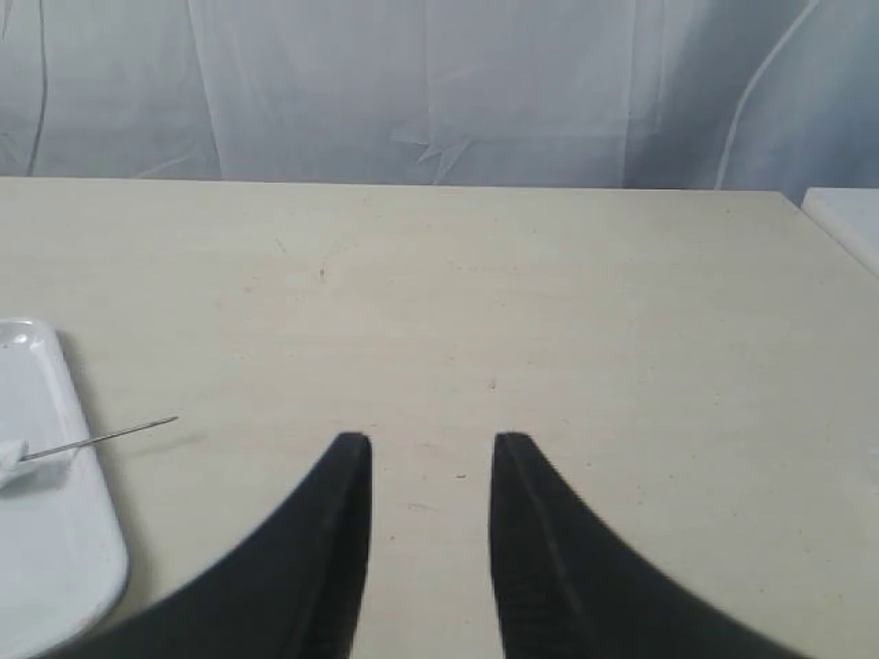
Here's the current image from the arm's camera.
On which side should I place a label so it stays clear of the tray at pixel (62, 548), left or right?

Right.

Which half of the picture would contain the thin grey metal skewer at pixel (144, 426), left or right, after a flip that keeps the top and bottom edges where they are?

Right.

